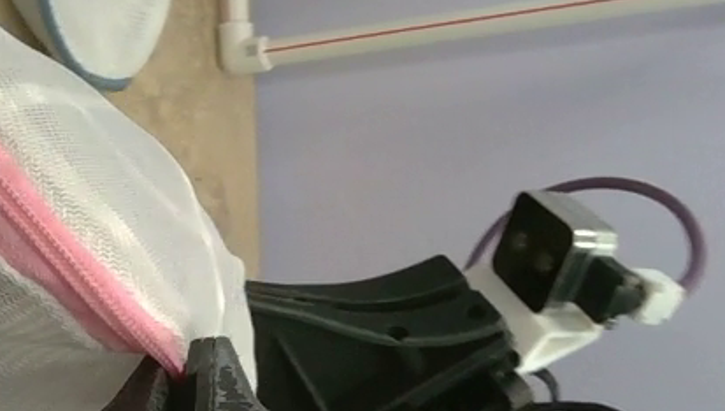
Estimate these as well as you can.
Question: in the picture how much farther away the spot at (x=318, y=195) is than the spot at (x=2, y=320)
Answer: 27.7 inches

Question: Estimate depth: the spot at (x=206, y=355).
Answer: 5.0 inches

Question: i need the depth for the spot at (x=272, y=197)
Answer: 32.7 inches

Question: In three-dimensional space, how far apart are the spot at (x=713, y=76) and the spot at (x=618, y=253)?
Answer: 7.0 inches

Question: So how far away from us is the spot at (x=713, y=76) in this picture?
Answer: 29.1 inches

Question: The spot at (x=618, y=253) is how far from the camera?
Answer: 29.4 inches

Question: Can you tell how far the spot at (x=432, y=243) is from the camera?
Answer: 31.2 inches

